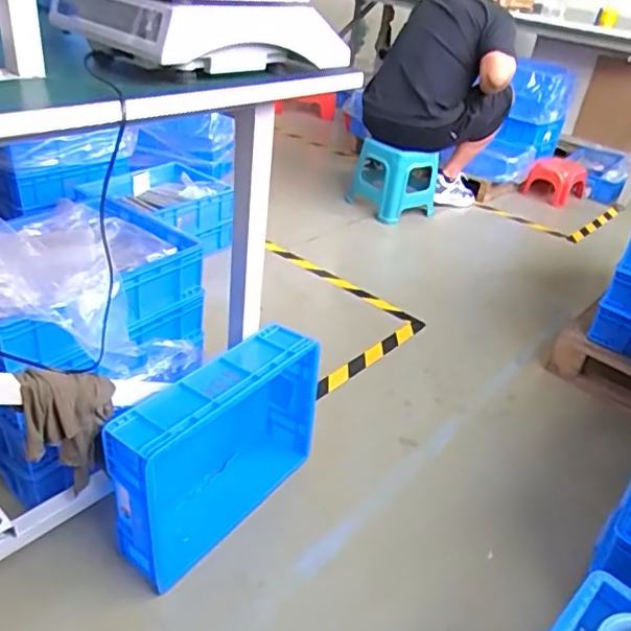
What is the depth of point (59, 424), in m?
0.835
